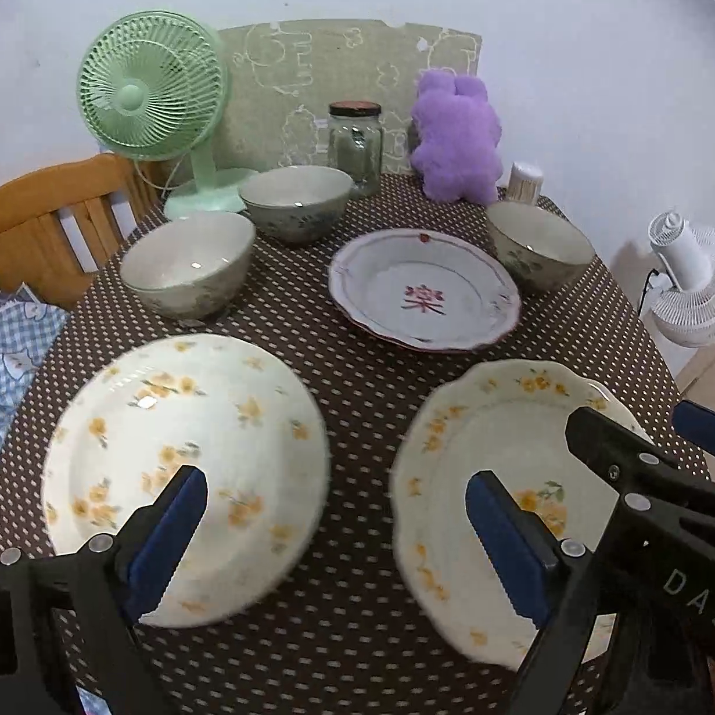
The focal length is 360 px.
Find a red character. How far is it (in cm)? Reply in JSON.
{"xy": [424, 292], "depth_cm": 33.6}
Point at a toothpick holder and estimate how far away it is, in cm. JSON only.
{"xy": [525, 182], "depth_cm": 44.6}
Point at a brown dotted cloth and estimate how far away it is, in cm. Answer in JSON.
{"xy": [366, 373], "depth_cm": 28.2}
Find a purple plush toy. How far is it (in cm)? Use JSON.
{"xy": [456, 135], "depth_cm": 41.0}
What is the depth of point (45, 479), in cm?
18.5
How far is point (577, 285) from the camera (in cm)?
36.7
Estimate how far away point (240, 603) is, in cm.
15.1
